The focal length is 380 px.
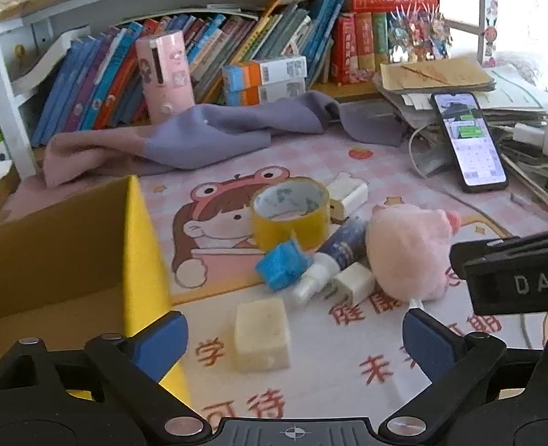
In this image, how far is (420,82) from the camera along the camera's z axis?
1.728 feet

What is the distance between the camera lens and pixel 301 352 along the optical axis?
291 millimetres

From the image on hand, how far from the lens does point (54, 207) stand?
304mm

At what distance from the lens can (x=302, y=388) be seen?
0.26m

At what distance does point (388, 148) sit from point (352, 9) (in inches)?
12.88

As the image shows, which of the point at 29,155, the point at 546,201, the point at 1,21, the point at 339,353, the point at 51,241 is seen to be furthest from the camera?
the point at 29,155

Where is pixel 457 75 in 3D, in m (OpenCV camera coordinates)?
(0.294, -0.240, 0.528)

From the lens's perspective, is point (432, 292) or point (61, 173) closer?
point (432, 292)

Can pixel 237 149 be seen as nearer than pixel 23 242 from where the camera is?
No

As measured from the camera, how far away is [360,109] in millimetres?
653

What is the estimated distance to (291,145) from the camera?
59.6cm

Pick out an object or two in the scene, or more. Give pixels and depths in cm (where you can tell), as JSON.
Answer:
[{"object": "open yellow cardboard box", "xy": [41, 279], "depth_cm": 33.4}, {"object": "yellow tape roll", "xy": [291, 211]}, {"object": "pink plush pig", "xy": [407, 249], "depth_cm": 28.4}, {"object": "small spray bottle", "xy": [336, 254], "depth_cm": 33.7}, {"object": "cream block", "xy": [261, 334], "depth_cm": 27.9}, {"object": "blue cube", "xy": [283, 264], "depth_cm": 35.0}]

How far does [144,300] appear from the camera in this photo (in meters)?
0.23

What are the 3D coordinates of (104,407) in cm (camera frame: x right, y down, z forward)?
(-3.3, 3.6, 6.2)

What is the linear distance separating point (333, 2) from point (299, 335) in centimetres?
62.0

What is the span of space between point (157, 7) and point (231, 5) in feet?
0.65

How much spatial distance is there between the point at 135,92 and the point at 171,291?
1.449 ft

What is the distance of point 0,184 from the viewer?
55.5 centimetres
